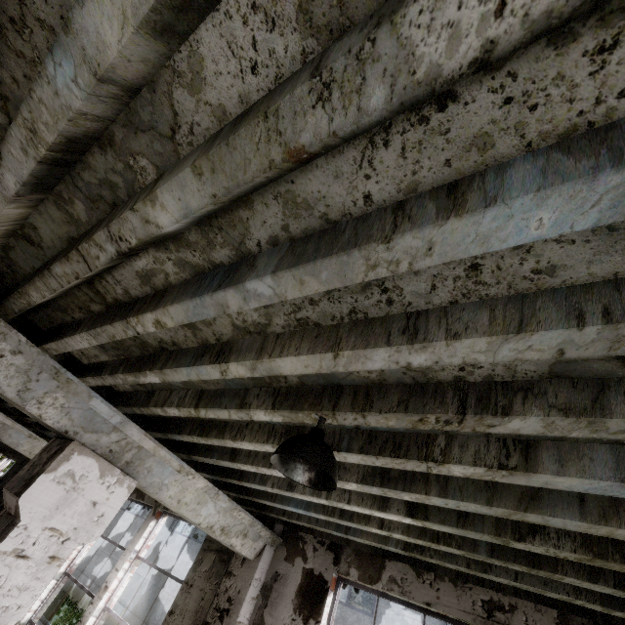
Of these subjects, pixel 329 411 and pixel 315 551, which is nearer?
pixel 329 411

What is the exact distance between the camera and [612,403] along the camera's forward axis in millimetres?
1289

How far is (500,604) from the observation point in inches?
126

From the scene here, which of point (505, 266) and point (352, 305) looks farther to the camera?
point (352, 305)

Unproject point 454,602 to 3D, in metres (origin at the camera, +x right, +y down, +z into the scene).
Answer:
(1.53, 3.12, 3.37)

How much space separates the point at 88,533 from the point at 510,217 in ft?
13.4

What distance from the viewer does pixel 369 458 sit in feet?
7.49

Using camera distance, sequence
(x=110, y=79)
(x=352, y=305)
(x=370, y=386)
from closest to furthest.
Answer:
(x=110, y=79) < (x=352, y=305) < (x=370, y=386)

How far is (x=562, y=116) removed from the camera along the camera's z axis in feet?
2.82

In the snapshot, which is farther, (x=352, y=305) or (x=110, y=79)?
(x=352, y=305)

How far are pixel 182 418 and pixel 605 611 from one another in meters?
4.33

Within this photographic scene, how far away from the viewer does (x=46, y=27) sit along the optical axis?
3.97 feet

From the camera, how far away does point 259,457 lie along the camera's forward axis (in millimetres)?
3420

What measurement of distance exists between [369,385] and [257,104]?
1.58m

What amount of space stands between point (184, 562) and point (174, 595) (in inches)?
52.4

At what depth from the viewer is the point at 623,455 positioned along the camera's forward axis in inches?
60.7

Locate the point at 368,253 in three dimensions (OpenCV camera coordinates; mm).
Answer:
(210, -220, 1166)

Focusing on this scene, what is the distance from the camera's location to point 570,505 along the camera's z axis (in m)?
1.90

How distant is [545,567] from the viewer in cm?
250

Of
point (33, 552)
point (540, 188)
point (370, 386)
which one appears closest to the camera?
point (540, 188)

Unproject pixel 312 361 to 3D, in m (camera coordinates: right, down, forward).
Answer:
(0.00, 0.28, 1.74)

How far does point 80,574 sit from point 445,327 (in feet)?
95.0

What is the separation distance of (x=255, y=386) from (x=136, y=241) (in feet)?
4.62
